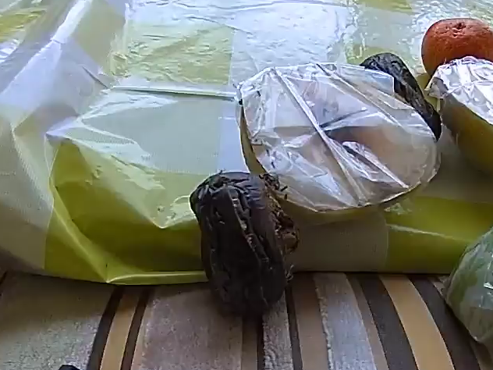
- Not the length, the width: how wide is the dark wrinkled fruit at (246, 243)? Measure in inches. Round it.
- About 1in, judging by the image.
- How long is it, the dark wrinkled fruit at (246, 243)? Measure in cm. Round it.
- 4cm, roughly.
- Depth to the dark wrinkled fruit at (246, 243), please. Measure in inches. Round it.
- The dark wrinkled fruit at (246, 243) sits about 5in away.
